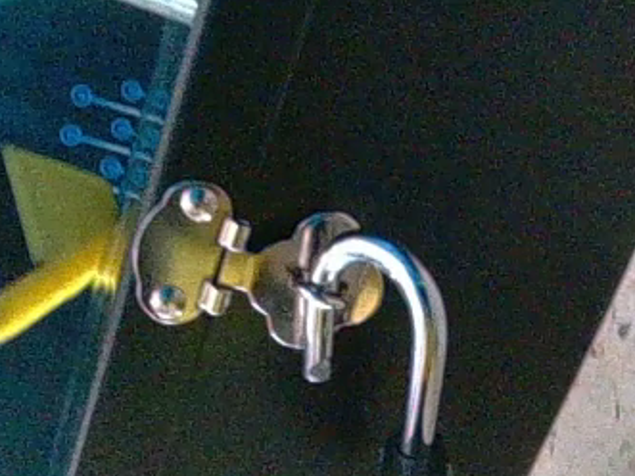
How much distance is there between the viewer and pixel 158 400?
0.380ft

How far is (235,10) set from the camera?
4.11 inches

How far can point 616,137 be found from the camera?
0.127 m

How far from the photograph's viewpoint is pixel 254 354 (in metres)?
0.118

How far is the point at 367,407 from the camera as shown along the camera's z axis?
0.126 meters

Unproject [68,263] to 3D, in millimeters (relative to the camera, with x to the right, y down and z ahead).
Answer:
(-75, 8, 237)

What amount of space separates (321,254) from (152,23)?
0.669 metres

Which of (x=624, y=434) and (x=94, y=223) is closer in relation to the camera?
(x=624, y=434)

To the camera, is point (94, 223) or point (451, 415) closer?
point (451, 415)

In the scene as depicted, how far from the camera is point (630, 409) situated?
0.407ft

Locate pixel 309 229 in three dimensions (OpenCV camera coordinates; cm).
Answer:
(-0.1, -0.1, 11.2)

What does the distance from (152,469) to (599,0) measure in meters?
0.103

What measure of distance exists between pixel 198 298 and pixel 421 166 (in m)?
0.040

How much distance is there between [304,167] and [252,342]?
0.028 m

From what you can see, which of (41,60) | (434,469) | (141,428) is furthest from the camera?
(41,60)

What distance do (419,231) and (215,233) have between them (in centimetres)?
3.4

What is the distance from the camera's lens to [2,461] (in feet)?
2.157

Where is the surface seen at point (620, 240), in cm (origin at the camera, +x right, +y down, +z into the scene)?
(5.6, 0.0, 13.3)

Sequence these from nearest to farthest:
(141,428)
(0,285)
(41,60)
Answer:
(141,428), (0,285), (41,60)

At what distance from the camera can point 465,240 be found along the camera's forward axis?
125 mm

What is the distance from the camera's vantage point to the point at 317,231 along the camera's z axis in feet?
0.366

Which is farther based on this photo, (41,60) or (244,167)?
(41,60)

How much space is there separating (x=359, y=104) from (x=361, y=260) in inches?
0.94
